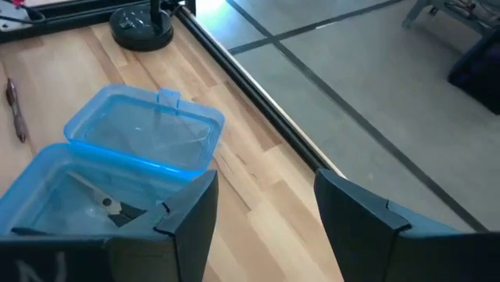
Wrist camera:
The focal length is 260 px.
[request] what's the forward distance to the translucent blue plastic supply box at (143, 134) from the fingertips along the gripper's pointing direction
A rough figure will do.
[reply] Estimated 29 centimeters.
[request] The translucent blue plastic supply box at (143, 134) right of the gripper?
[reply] no
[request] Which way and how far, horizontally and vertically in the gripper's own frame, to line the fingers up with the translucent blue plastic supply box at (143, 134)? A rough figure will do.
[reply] Go 18 centimeters left and 8 centimeters down.
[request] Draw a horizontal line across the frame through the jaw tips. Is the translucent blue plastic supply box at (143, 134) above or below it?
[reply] In the frame, the translucent blue plastic supply box at (143, 134) is above the jaw tips.
